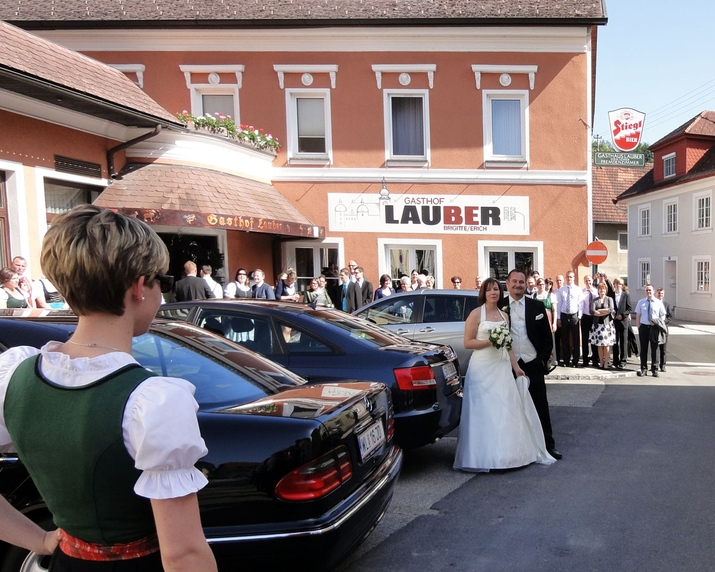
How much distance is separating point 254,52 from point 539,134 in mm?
7830

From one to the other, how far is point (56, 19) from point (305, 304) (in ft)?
44.3

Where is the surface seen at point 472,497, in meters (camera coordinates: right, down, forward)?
(0.99, 1.82, 5.02)

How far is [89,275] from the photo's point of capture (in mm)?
1379

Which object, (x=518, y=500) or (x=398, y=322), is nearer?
(x=518, y=500)

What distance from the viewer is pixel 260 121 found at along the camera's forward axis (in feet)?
50.9

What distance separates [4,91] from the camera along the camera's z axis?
927 cm

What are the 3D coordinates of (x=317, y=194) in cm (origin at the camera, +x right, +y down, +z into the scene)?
(-107, -246, 1569)

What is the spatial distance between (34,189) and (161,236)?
3.70 m

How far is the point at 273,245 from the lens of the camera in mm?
16109

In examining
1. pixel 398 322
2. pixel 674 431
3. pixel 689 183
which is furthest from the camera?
pixel 689 183

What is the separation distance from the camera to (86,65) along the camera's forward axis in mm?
11789

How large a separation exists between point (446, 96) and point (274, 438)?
1419 cm

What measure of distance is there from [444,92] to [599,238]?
28.5 m

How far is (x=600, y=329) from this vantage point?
12500mm

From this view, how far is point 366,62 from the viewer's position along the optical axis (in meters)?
15.4

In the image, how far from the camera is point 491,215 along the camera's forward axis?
1560cm

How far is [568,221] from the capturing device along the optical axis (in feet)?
50.9

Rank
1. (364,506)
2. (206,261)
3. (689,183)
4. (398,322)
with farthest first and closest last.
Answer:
(689,183), (206,261), (398,322), (364,506)

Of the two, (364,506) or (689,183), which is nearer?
(364,506)

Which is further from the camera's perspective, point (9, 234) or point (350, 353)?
point (9, 234)

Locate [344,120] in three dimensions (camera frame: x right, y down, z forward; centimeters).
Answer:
(-36, -440, 1553)

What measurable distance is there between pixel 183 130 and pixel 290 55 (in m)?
4.11
